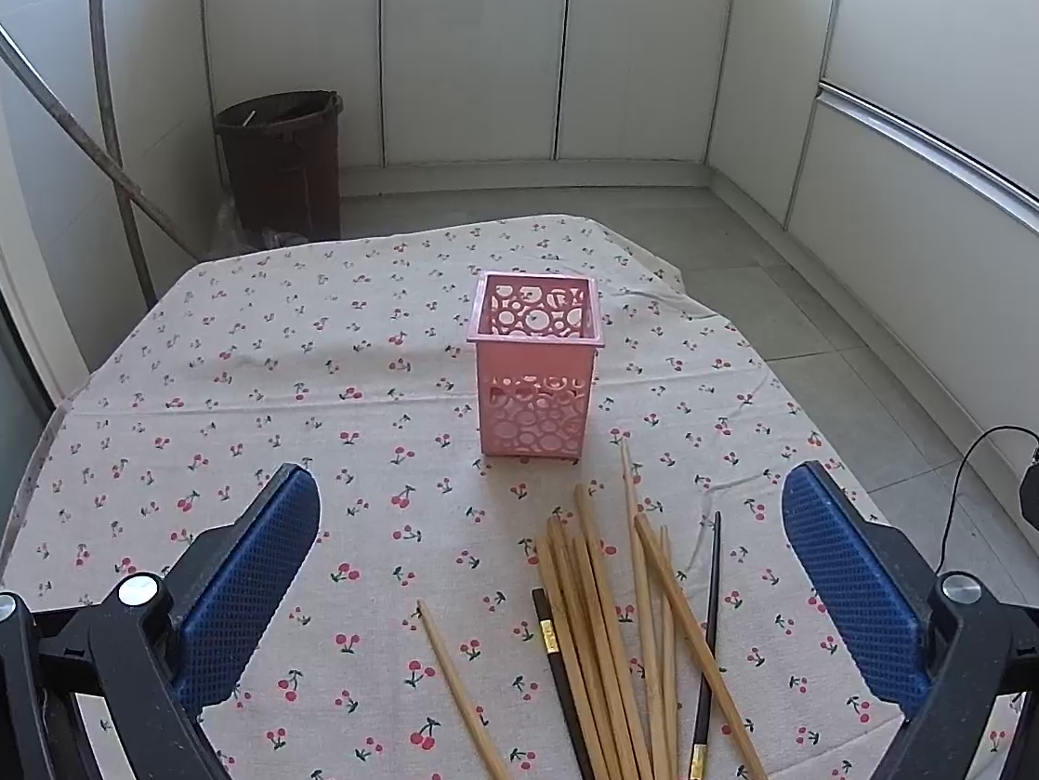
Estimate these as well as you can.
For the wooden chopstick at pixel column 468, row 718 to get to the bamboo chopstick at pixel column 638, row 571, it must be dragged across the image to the right.
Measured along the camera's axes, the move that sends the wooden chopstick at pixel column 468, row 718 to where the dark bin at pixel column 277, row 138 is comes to 44.5 centimeters to the left, 50.4 centimeters up and 66.7 centimeters forward.
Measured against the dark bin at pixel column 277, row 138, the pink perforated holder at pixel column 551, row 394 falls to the right in the image.
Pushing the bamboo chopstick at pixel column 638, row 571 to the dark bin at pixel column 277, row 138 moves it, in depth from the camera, farther
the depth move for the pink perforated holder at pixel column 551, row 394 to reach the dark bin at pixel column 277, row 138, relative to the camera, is farther
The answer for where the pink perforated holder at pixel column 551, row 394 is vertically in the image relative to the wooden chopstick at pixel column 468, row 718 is up.
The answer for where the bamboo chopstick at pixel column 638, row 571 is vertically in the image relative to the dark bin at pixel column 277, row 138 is down.
